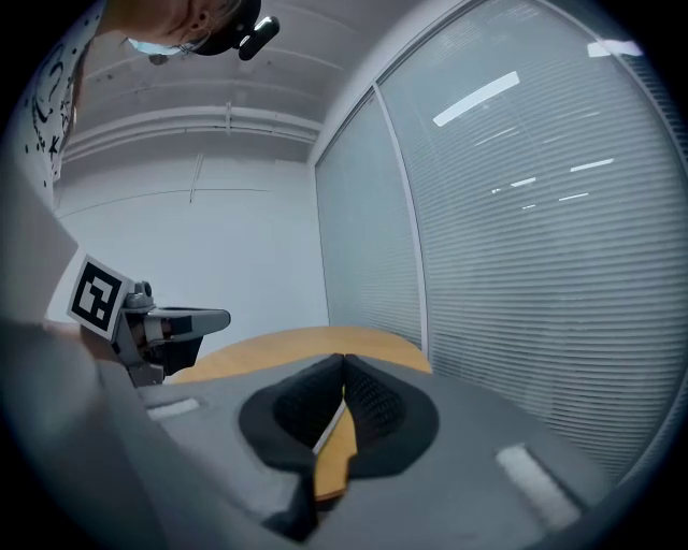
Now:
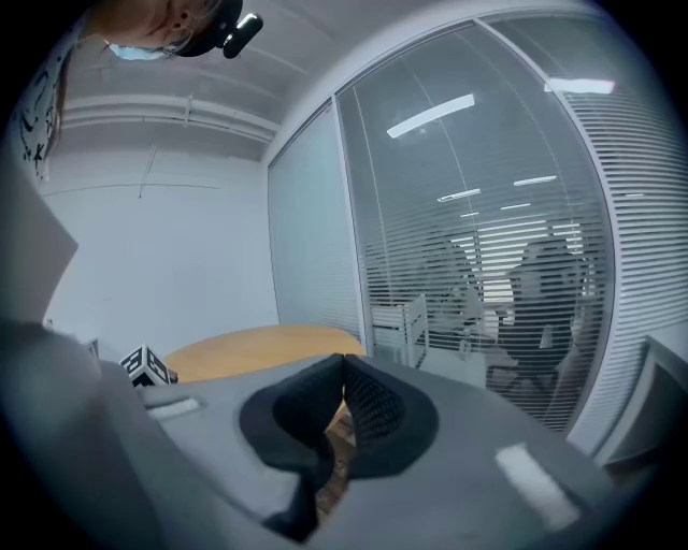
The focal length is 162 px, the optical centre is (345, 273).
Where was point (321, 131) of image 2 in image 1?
[365, 124]
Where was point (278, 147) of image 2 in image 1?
[323, 146]
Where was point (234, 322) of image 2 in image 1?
[283, 321]
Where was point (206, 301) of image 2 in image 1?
[257, 299]
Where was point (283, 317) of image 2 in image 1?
[332, 318]
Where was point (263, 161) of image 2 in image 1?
[310, 161]
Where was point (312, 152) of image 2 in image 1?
[360, 144]
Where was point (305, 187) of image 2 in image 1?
[356, 182]
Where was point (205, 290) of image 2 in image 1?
[256, 288]
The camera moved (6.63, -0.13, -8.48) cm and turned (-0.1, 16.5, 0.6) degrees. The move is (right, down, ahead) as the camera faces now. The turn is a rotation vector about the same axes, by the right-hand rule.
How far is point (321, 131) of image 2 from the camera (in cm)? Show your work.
Same point in image 1: (365, 124)
Lens distortion: too large to triangulate
Depth ≈ 98.7 cm
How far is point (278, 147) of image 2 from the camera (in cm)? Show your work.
Same point in image 1: (323, 146)
Lens distortion: too large to triangulate
Depth ≈ 140.9 cm
